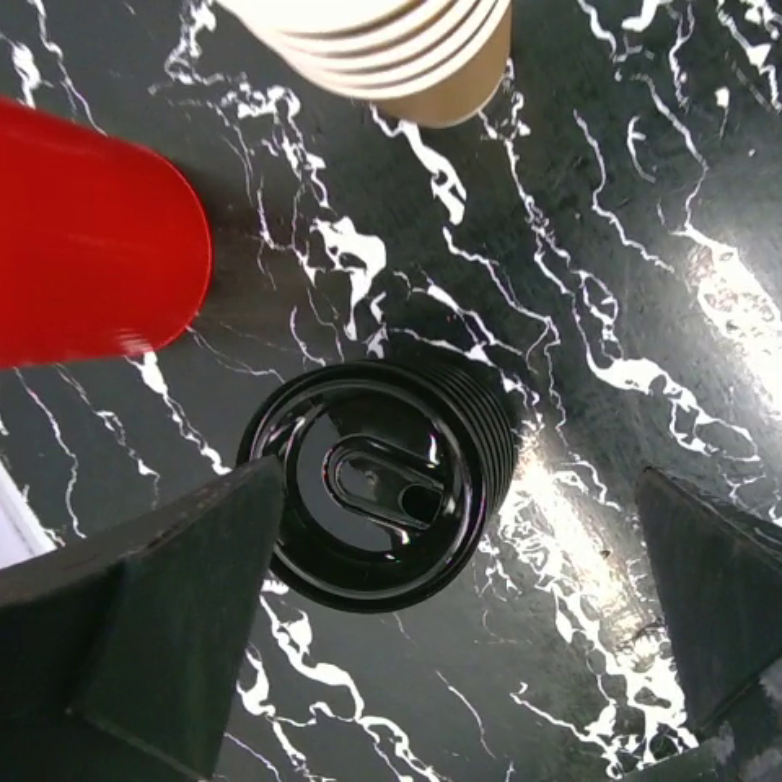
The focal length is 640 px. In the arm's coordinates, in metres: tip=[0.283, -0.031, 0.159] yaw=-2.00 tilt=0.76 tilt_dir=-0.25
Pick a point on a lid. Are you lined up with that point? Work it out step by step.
Lid: pixel (385, 471)
Going straight down, the gripper lands at: (515, 401)
Error right in the image: about -0.041 m
Error up in the image: about -0.019 m
Image right, in the arm's axes = (cos(yaw), sin(yaw)) = (cos(-2.00), sin(-2.00)) = (-0.416, -0.909)
Image up, in the arm's axes = (-sin(yaw), cos(yaw)) = (0.909, -0.416)
Move = error right * image right + error up * image up = -0.041 * (-0.416, -0.909) + (-0.019) * (0.909, -0.416) = (0.000, 0.045) m
Goal = tip + move = (0.283, -0.031) + (0.000, 0.045) = (0.283, 0.014) m
Length of the move = sqrt(0.000^2 + 0.045^2) = 0.045 m
Lined up (within 0.02 m)? 0.045 >= 0.02, so no
